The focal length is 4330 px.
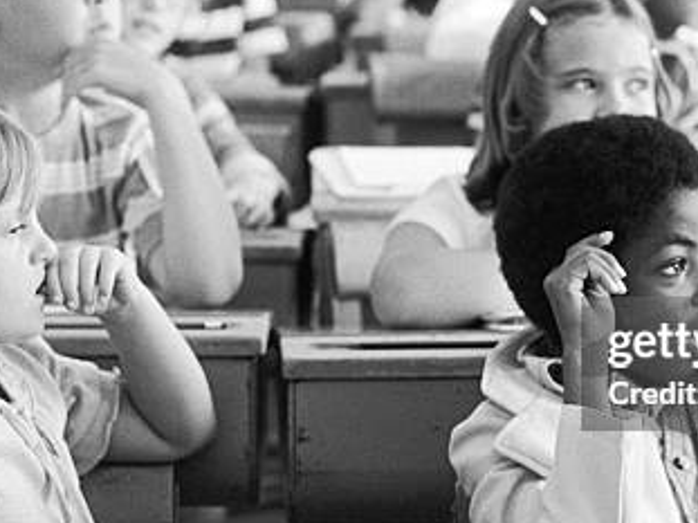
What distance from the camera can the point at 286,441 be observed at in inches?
160

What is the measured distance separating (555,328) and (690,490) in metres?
0.17

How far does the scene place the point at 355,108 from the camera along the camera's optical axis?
798cm

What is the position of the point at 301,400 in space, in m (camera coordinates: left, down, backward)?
(0.04, 0.13, -4.01)

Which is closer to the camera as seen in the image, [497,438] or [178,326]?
[497,438]

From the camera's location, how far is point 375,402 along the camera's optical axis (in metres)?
4.03

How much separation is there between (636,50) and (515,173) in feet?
3.36

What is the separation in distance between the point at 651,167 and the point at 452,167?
94.8 inches

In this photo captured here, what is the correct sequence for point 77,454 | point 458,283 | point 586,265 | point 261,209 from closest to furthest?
point 586,265, point 77,454, point 458,283, point 261,209

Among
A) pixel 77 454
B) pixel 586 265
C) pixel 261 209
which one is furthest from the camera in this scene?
pixel 261 209

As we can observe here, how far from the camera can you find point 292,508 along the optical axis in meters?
4.05

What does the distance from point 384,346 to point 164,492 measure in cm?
33

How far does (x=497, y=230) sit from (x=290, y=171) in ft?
13.7

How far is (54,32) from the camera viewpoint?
200 inches

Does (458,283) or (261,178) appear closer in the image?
(458,283)

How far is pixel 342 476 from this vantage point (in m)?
4.04

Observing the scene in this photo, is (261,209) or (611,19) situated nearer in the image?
(611,19)

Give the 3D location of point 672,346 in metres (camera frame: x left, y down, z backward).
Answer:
(-0.25, 0.07, -3.37)

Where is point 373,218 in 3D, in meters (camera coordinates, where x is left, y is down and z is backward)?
(-0.03, -0.06, -5.63)

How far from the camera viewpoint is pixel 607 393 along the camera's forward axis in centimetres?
326

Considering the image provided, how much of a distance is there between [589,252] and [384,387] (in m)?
0.79

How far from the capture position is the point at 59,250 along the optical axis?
3610 millimetres

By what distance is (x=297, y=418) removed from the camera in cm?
402
